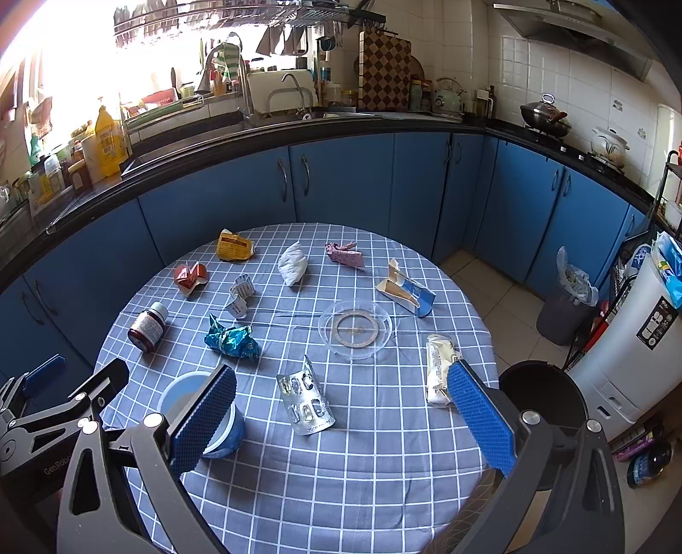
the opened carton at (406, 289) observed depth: 15 in.
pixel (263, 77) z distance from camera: 29 in.
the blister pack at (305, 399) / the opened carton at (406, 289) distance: 8 in.
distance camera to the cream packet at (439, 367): 10 in.
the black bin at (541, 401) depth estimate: 14 in.
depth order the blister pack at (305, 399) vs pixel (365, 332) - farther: Pixel (365, 332).
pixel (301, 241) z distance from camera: 19 in.
